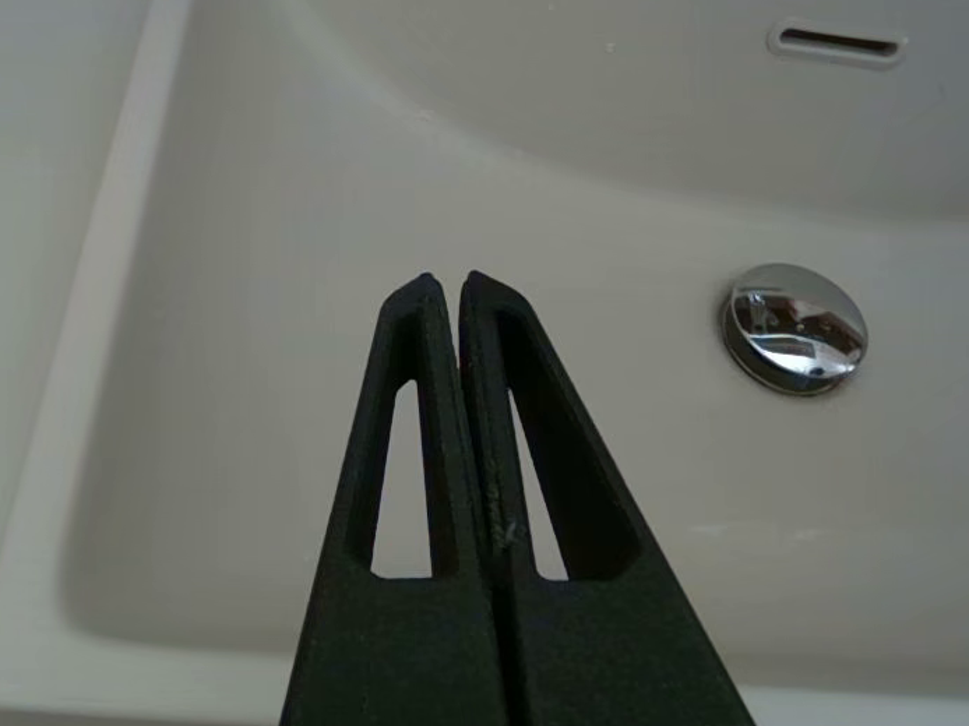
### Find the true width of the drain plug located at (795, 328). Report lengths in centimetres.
6.8

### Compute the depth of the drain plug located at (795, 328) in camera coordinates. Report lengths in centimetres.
43.6

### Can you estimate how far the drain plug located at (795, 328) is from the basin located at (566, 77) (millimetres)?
166

